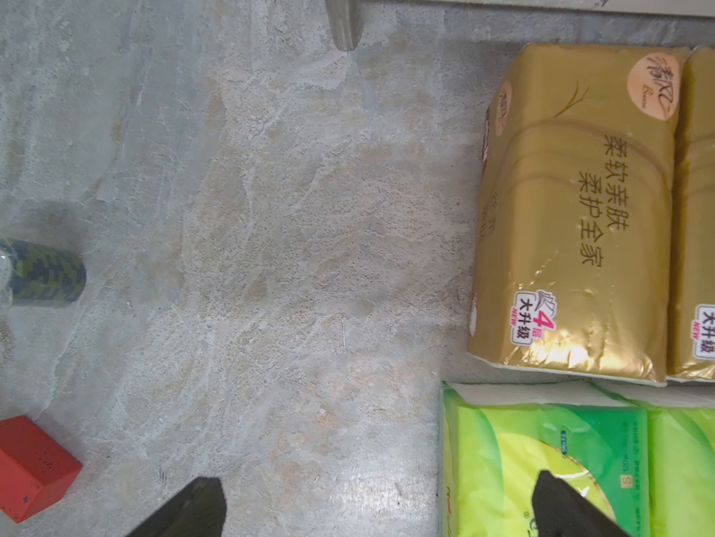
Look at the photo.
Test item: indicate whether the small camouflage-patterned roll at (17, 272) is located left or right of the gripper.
left
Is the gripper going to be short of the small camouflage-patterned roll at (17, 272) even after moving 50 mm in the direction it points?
Yep
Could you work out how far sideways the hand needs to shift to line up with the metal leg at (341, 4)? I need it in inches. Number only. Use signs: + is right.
-1.0
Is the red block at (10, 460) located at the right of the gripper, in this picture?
Nope
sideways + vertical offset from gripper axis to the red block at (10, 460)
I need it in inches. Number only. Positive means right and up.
(-9.1, -3.7)
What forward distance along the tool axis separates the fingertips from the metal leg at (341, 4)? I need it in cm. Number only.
20.0
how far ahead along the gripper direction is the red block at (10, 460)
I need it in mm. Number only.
82
